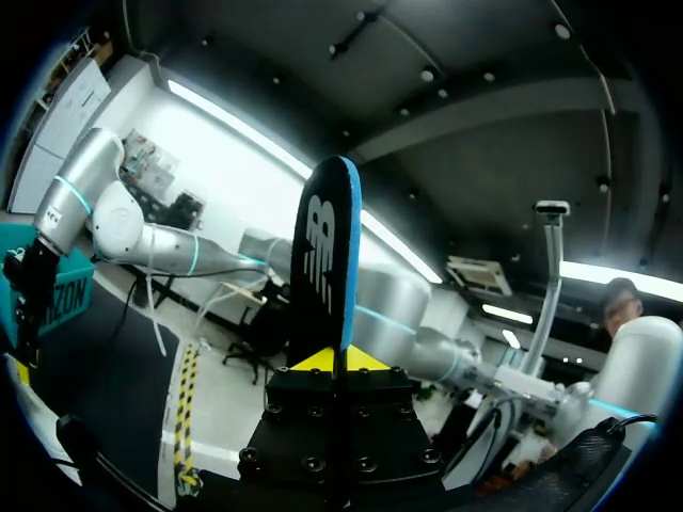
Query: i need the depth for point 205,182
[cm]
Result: 242.4 centimeters
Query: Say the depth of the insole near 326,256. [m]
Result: 0.137 meters
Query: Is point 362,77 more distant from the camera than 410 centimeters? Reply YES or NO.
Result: NO
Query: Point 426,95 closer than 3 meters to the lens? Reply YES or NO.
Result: YES
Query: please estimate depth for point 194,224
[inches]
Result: 89.5 inches
